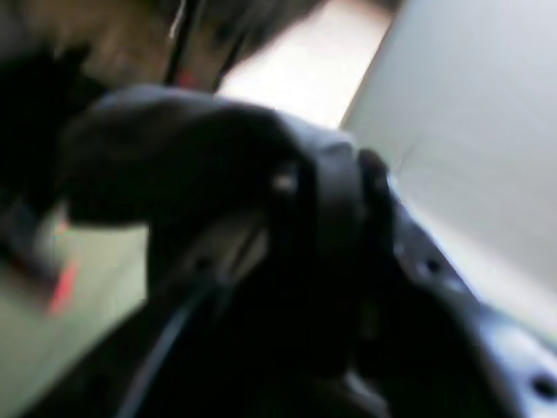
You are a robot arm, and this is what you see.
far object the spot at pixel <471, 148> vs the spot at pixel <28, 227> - the spot at pixel <471, 148>
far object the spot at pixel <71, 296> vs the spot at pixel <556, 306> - the spot at pixel <556, 306>
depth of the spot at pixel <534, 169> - 68 centimetres
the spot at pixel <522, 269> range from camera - 75 centimetres
